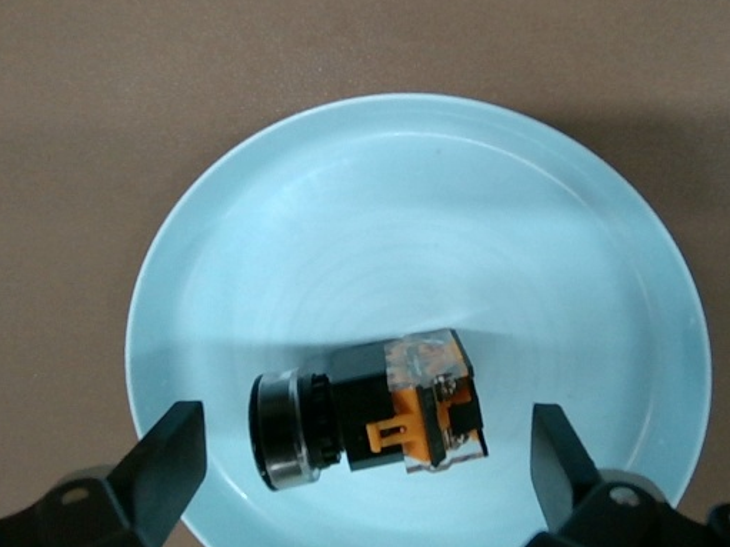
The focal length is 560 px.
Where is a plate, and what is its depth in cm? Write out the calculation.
Location: (380, 217)
Opposite edges: (127, 327), (705, 327)
Size in the image = 705 - 127 = 578 px
Actual size ~ 18.0 cm
Depth = focal length * actual size / size in the image = 560 * 18.0 / 578 = 17.4 cm
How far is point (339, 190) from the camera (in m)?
0.181
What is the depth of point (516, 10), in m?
0.171
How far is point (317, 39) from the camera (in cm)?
17.7
